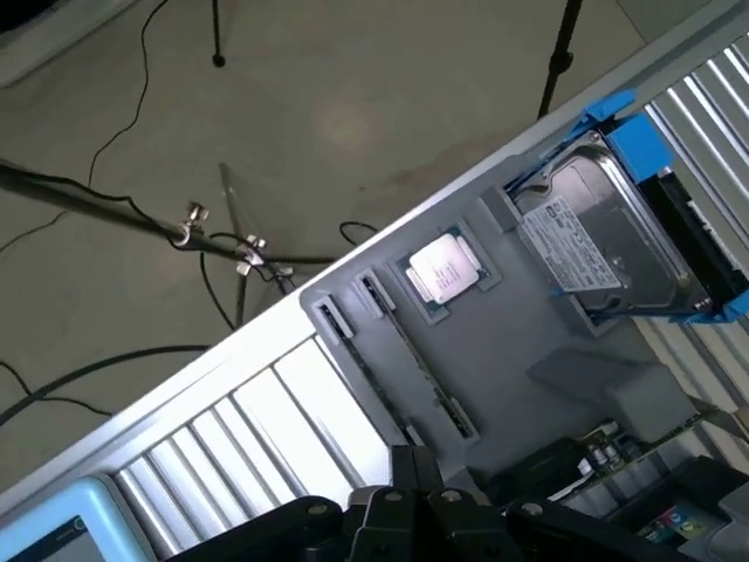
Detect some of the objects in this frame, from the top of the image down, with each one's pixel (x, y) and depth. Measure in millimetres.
- silver hard drive: [590, 226]; 248 mm
- gray plastic tray: [481, 351]; 348 mm
- light blue device: [89, 520]; 318 mm

